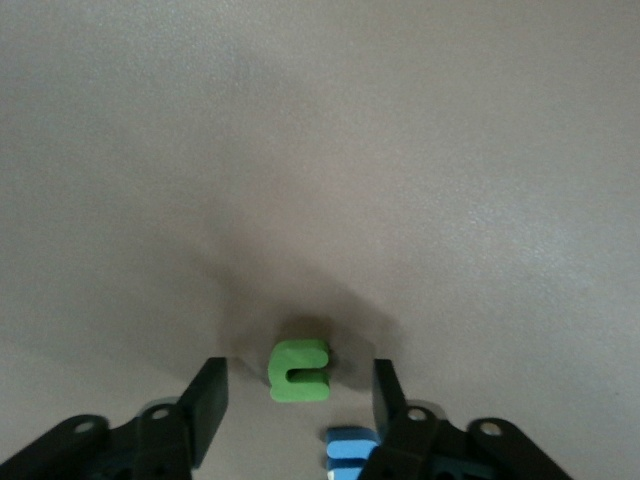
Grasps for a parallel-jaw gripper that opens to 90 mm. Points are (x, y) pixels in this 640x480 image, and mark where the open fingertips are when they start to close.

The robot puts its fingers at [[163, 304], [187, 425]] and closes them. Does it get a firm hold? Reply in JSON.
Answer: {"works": false, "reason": "misses"}

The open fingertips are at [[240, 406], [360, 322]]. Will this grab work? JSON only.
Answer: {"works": true}

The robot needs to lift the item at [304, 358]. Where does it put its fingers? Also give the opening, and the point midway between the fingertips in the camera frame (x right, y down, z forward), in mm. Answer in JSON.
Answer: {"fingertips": [[245, 367], [355, 366]], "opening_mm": 45, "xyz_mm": [-9, 50, 157]}

